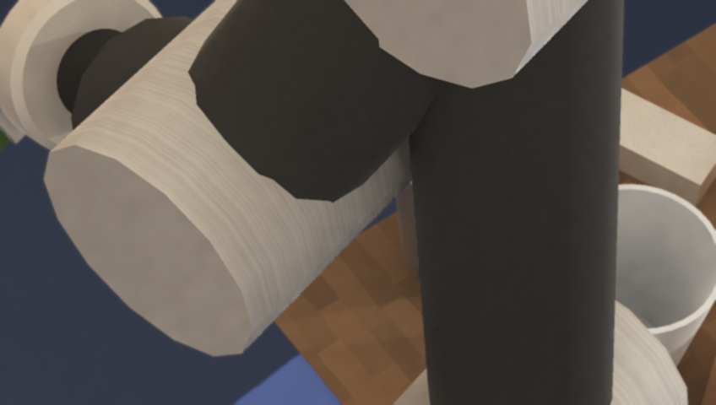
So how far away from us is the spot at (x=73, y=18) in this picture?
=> 1.03 m
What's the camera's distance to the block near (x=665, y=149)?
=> 1.29 m
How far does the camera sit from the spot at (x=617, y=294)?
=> 1.25 m
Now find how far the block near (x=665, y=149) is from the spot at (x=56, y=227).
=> 0.91 m
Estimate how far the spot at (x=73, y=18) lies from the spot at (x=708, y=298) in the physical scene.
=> 0.34 m
